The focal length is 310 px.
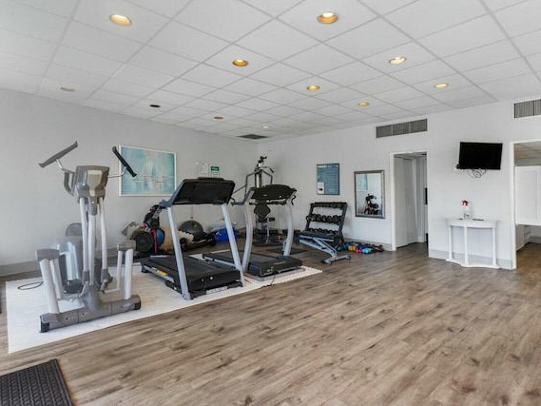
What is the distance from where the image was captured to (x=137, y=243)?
6.06 m

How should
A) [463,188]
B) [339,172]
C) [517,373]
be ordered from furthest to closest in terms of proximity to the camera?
[339,172] > [463,188] > [517,373]

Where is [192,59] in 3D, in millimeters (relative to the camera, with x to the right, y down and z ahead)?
(-949, -1752, 3838)

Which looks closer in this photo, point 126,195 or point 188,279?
point 188,279

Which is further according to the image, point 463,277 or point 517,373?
point 463,277

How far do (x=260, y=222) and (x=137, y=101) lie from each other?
484cm

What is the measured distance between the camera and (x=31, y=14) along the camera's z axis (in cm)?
291

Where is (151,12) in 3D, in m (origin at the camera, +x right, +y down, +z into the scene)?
(-1.07, -1.71, 2.84)

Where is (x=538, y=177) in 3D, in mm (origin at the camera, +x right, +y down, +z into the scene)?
(4508, -431, 5167)

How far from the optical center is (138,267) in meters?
5.68

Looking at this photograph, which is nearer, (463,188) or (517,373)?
(517,373)

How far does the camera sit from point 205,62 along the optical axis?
3908 mm

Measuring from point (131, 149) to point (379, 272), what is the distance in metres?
5.57

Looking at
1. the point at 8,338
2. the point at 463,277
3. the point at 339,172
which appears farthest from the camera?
the point at 339,172

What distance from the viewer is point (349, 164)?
7673mm

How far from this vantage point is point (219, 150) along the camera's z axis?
28.5ft

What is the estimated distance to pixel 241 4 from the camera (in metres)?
2.70

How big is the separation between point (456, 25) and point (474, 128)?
3244 mm

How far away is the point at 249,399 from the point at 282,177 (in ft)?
25.3

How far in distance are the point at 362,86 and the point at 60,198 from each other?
18.5ft

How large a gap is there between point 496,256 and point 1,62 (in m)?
7.97

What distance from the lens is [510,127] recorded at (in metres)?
5.18

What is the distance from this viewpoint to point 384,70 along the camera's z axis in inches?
162
